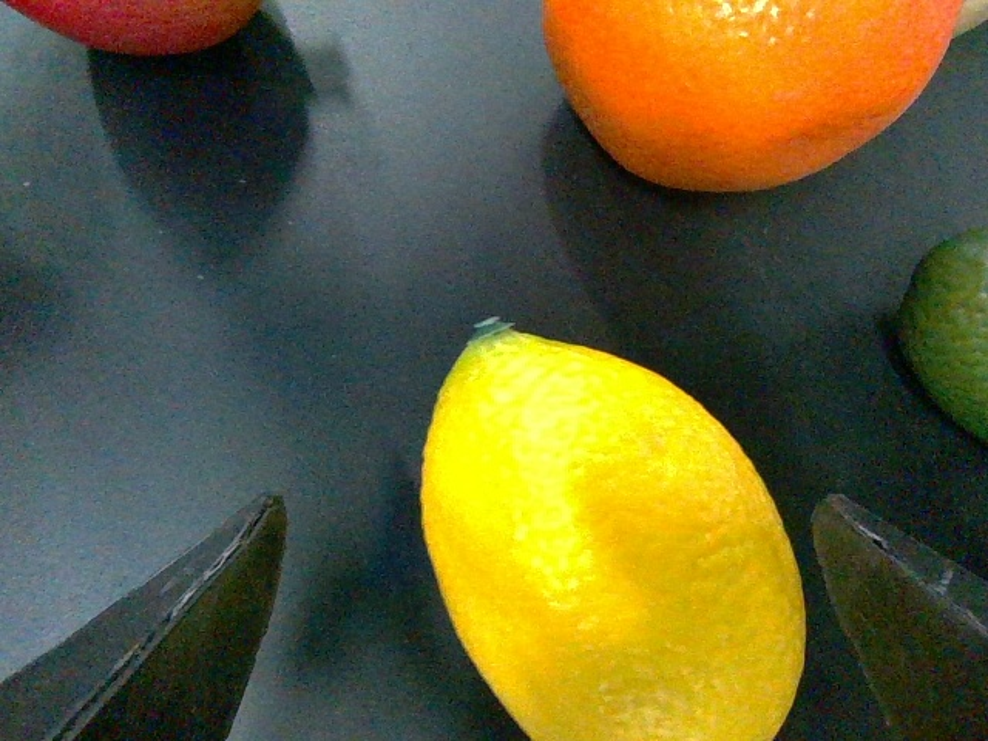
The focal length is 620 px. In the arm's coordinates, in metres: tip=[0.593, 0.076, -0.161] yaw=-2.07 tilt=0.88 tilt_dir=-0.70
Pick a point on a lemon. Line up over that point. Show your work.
Lemon: at (609, 541)
Going straight down, the gripper lands at: (542, 516)
Gap right in the image ≈ 0.006 m
Gap up in the image ≈ -0.005 m
Image right, in the arm's axes = (cos(yaw), sin(yaw)) = (cos(-2.07), sin(-2.07)) = (-0.479, -0.878)
Image up, in the arm's axes = (-sin(yaw), cos(yaw)) = (0.878, -0.479)
Move = gap right * image right + gap up * image up = 0.006 * (-0.479, -0.878) + (-0.005) * (0.878, -0.479) = (-0.007, -0.003) m
Target = tip + move = (0.593, 0.076) + (-0.007, -0.003) = (0.586, 0.073) m
Distance to move = sqrt((-0.007)^2 + (-0.003)^2) = 0.008 m
Lined up before the move (within 0.02 m)? 0.008 < 0.02, so yes
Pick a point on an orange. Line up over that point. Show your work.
Orange: at (741, 77)
Going straight down, the gripper lands at: (542, 516)
Gap right in the image ≈ 0.036 m
Gap up in the image ≈ 0.085 m
Image right, in the arm's axes = (cos(yaw), sin(yaw)) = (cos(-2.07), sin(-2.07)) = (-0.479, -0.878)
Image up, in the arm's axes = (-sin(yaw), cos(yaw)) = (0.878, -0.479)
Move = gap right * image right + gap up * image up = 0.036 * (-0.479, -0.878) + 0.085 * (0.878, -0.479) = (0.057, -0.072) m
Target = tip + move = (0.593, 0.076) + (0.057, -0.072) = (0.650, 0.004) m
Distance to move = sqrt(0.057^2 + (-0.072)^2) = 0.092 m
Lined up before the move (within 0.02 m)? 0.092 >= 0.02, so no
